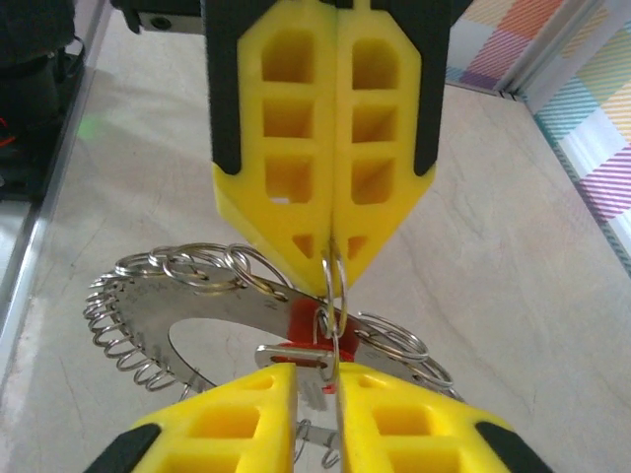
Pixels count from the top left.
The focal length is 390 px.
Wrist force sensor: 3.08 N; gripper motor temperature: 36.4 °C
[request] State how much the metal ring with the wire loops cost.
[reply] Can't tell from the photo
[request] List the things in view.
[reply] Yellow gripper fingers, metal ring with wire loops, red piece, pale surface, patterned panel, dark equipment
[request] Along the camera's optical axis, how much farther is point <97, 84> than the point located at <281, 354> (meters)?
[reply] 0.326 meters
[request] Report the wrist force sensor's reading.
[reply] 3.08 N
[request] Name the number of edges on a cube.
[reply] 12
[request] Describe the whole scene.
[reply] Yellow and black gripper fingers reach over a pale, marbled surface, where a flat metal ring lined with many wire loops and coils is held up near a red piece. A colourful patterned panel stands along the right side, and dark equipment sits at the left edge.
